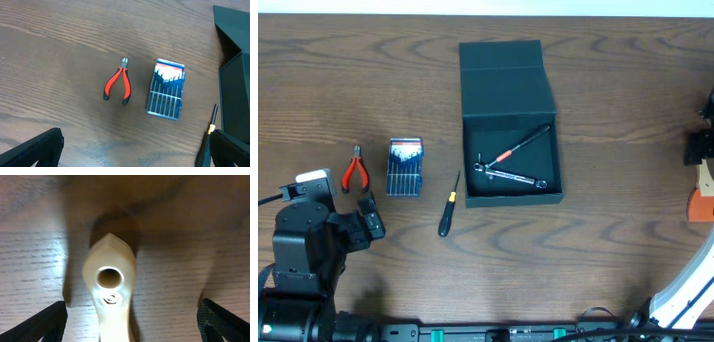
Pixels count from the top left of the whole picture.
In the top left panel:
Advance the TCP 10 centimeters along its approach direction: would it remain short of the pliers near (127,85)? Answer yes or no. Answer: yes
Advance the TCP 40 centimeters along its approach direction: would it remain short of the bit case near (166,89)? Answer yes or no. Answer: no
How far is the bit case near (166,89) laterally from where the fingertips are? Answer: right 0.066 meters
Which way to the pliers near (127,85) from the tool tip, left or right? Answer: left
